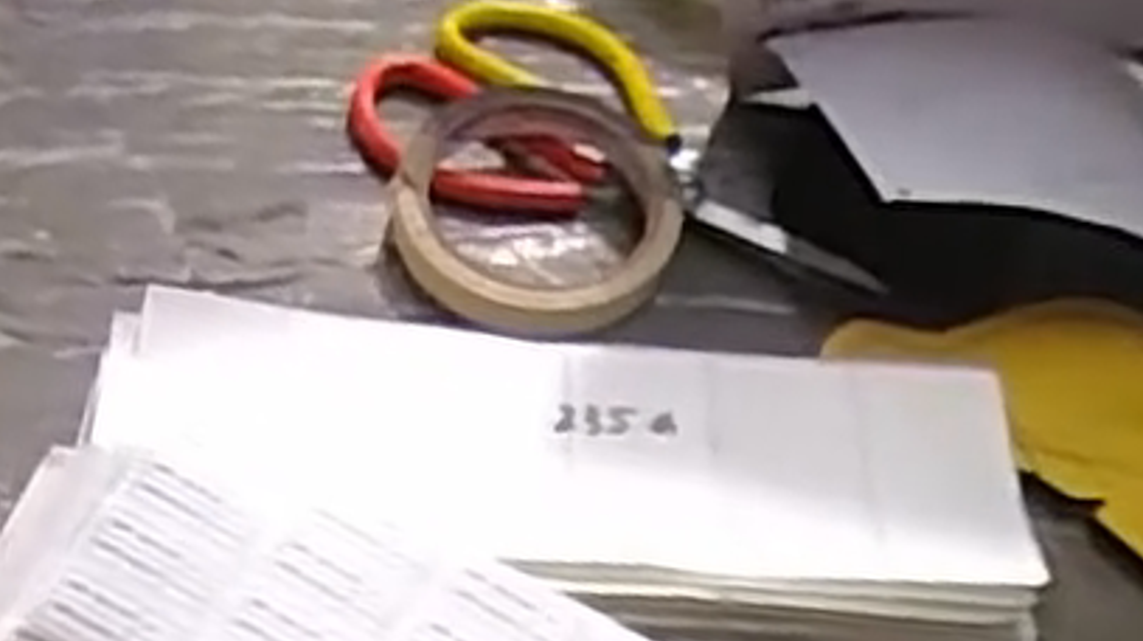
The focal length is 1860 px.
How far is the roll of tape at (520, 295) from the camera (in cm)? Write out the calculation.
Edges: (387, 212), (683, 212)
Real size: about 9.9 cm
Size in the image = 683 - 387 = 296 px
Depth = focal length * real size / size in the image = 1860 * 9.9 / 296 = 62.2 cm
